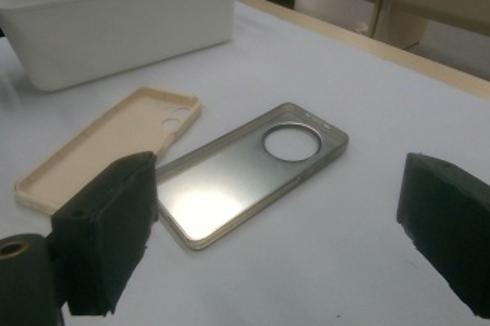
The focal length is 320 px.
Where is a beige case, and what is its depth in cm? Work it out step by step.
Position in the image: (141, 126)
Edges: (30, 207), (187, 96)
Span in pixels = sqrt((187 - 30)**2 + (207 - 96)**2) = 192 px
Actual span ~ 17.3 cm
Distance = focal length * actual span / span in pixels = 320 * 17.3 / 192 = 28.8 cm
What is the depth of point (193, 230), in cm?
22.4
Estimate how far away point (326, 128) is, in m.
0.31
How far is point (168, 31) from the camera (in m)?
0.39
